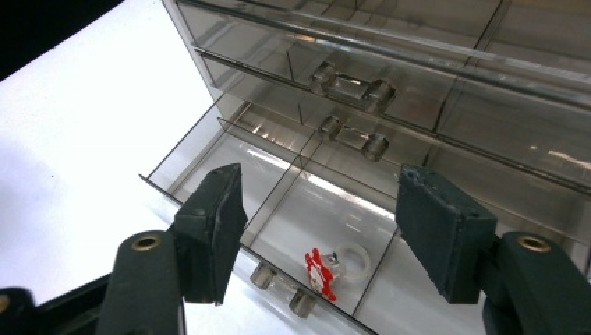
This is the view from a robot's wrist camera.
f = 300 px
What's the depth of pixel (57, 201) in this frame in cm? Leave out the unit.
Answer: 22.9
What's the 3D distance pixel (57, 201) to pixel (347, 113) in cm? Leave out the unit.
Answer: 22.8
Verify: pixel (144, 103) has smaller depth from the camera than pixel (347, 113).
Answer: Nope.
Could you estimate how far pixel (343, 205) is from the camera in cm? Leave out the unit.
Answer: 18.6
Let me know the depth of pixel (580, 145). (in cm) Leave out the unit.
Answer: 9.2
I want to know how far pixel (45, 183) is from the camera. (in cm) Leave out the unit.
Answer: 24.1
